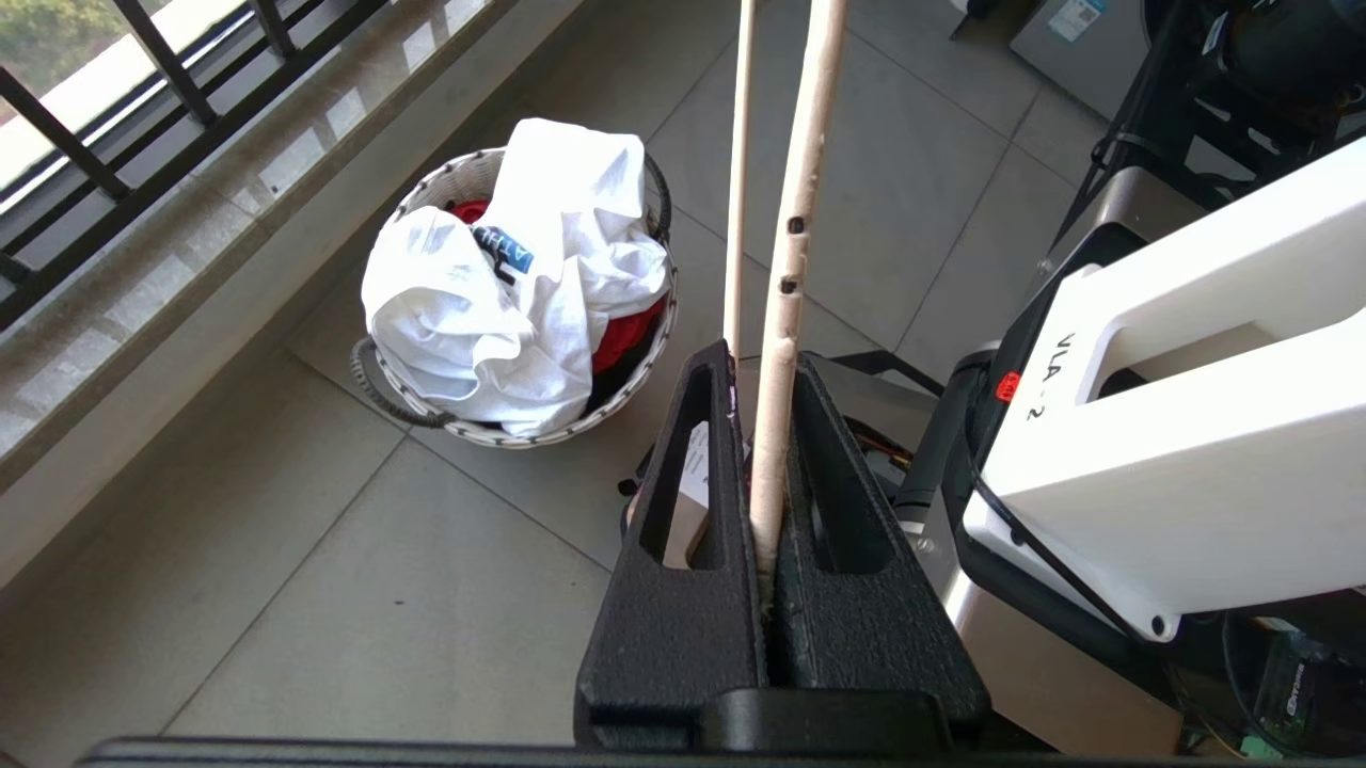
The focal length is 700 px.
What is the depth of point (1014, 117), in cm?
147.3
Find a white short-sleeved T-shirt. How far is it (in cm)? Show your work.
Position in the image: (512, 299)
Edges: (403, 380), (643, 198)
Size in pixels = sqrt((643 - 403)^2 + (380 - 198)^2) = 301 px
Real size: about 33.6 cm
Distance from the camera = focal length * real size / size in pixels = 700 * 33.6 / 301 = 78.1 cm
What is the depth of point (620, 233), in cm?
79.9
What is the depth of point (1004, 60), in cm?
151.1
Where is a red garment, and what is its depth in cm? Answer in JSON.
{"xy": [630, 331], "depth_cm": 81.2}
